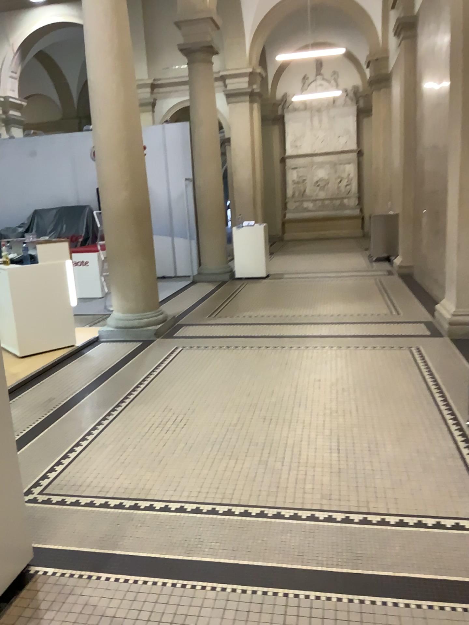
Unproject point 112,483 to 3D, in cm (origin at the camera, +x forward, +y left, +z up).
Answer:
(283, 66, -97)

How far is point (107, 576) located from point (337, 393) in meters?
2.29

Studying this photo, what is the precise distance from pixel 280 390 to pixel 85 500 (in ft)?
6.02

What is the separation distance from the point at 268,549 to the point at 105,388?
97.0 inches

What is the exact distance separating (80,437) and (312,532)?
5.77 ft

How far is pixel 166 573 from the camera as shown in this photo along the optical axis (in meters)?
2.12

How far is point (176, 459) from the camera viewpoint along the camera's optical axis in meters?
3.08

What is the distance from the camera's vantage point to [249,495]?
8.69ft

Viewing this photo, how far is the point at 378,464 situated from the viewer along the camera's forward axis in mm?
2887

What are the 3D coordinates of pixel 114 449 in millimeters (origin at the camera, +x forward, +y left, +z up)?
(3246, 740, -896)

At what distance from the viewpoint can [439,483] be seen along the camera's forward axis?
8.70 feet

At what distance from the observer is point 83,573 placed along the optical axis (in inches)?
84.9

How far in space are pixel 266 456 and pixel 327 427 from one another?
1.80 ft

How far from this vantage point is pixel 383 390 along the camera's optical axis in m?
3.95

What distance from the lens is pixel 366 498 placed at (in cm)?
256

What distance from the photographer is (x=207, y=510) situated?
8.34 ft

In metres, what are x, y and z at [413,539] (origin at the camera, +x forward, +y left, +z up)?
(2.24, -0.77, -1.01)
